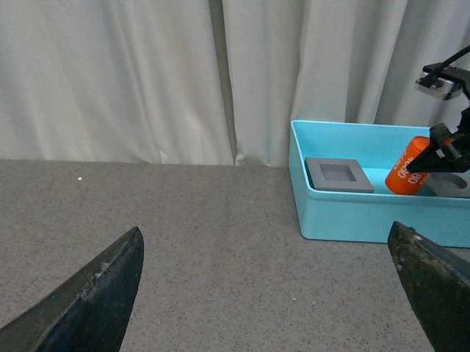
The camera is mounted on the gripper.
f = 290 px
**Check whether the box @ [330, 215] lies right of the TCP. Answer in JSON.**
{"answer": true}

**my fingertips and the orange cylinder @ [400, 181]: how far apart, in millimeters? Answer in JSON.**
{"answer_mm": 412}

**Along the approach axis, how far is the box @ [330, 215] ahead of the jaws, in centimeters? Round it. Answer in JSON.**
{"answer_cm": 26}

